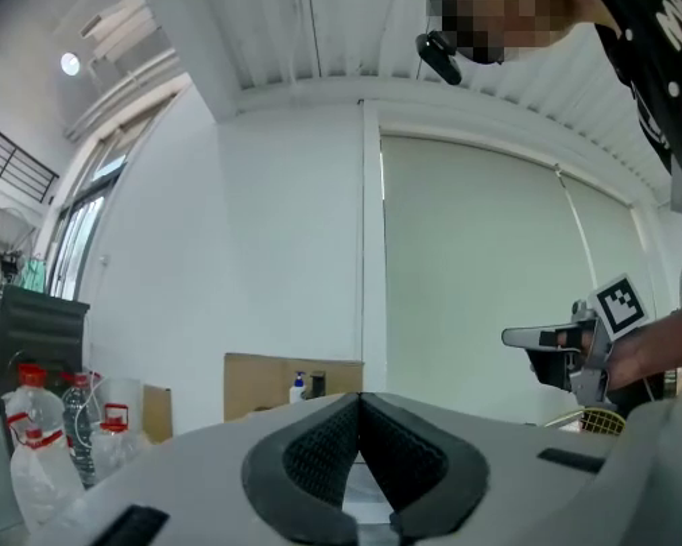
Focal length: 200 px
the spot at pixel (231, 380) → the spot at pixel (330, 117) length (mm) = 1547
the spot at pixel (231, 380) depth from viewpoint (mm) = 746
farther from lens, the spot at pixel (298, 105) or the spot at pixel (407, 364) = spot at pixel (298, 105)
